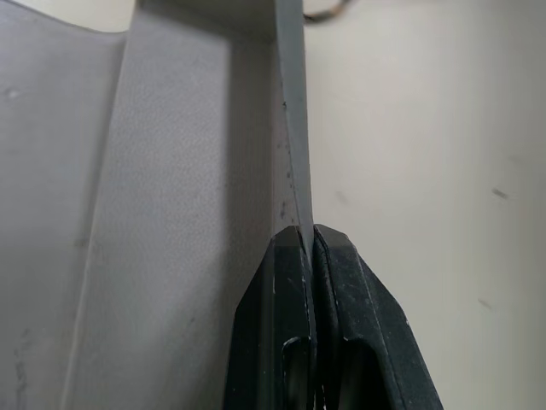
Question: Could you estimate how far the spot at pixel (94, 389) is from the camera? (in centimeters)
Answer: The distance from the camera to the spot at pixel (94, 389) is 8.4 cm.

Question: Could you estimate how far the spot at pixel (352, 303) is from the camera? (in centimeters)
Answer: The distance from the camera to the spot at pixel (352, 303) is 6.4 cm.

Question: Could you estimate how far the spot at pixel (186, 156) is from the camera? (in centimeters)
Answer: The distance from the camera to the spot at pixel (186, 156) is 11.2 cm.

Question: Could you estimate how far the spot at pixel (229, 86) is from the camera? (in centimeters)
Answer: The distance from the camera to the spot at pixel (229, 86) is 12.5 cm.

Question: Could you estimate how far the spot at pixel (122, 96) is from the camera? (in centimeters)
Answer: The distance from the camera to the spot at pixel (122, 96) is 11.8 cm.

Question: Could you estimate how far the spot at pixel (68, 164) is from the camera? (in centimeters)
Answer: The distance from the camera to the spot at pixel (68, 164) is 11.3 cm.

